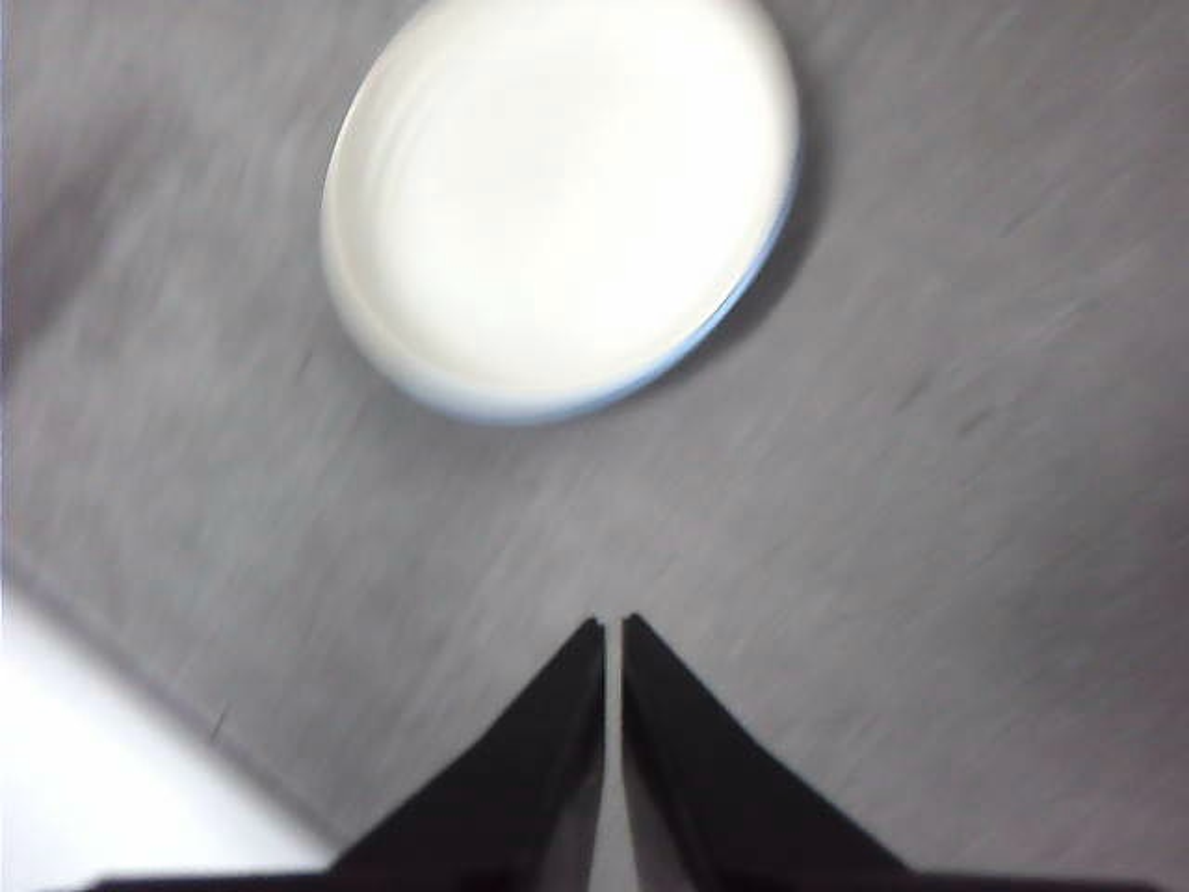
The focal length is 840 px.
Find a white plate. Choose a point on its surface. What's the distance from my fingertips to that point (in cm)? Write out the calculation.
Where the fingertips would meet: at (616, 644), depth ≈ 12.3 cm
White plate: at (556, 196), depth ≈ 38.7 cm
Ahead = object depth − fingertip depth = 38.7 − 12.3 = 26.4 cm
Right of the fingertips ≈ -2.5 cm
Down from the fingertips ≈ -14.4 cm
Straight-line distance = √(ahead² + right² + down²) = √(26.4² + (-2.5)² + (-14.4)²) = 30.2 cm
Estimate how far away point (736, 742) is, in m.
0.086
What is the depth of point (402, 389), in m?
0.387
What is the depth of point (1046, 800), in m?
0.272
